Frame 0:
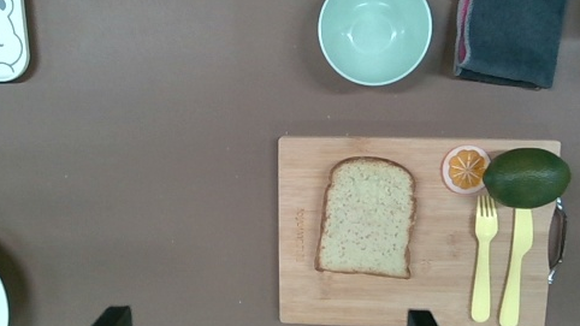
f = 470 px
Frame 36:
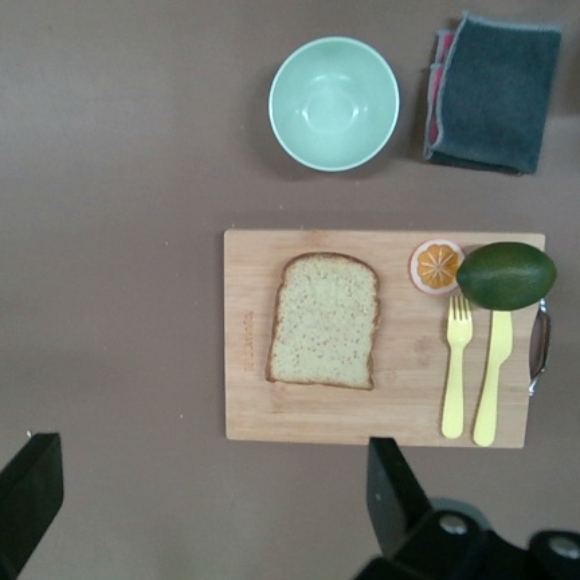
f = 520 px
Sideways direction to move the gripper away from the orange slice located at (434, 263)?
left

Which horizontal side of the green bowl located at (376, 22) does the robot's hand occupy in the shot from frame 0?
left

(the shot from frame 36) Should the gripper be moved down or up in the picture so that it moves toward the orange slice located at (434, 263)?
up

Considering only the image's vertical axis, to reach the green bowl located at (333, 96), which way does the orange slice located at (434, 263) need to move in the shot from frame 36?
up

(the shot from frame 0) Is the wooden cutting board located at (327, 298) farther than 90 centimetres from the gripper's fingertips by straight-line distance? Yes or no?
No

